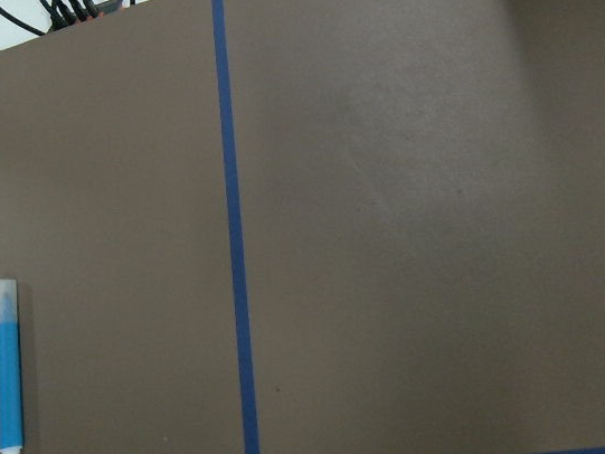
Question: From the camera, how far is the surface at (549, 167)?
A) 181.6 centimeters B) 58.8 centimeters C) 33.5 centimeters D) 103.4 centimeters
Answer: C)

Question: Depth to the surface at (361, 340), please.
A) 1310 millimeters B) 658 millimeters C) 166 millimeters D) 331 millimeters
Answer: D)

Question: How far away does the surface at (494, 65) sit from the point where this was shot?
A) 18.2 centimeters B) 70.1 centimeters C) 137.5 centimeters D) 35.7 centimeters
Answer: D)

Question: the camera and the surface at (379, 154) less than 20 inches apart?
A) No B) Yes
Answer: B)

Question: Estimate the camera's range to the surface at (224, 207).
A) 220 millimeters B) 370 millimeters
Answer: B)

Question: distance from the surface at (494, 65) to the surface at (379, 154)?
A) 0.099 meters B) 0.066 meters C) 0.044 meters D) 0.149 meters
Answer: A)

